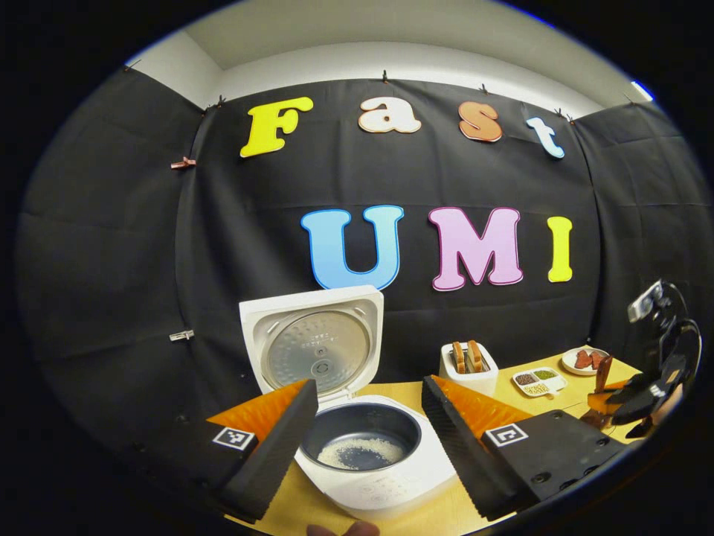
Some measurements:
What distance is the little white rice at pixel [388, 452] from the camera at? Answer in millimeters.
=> 325 millimeters.
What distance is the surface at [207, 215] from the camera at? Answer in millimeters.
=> 749 millimeters.
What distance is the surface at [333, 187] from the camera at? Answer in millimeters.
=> 751 millimeters.
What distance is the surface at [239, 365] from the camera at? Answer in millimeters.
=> 748 millimeters.
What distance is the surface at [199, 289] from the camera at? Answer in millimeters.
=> 737 millimeters.
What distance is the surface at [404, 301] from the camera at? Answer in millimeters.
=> 750 millimeters.
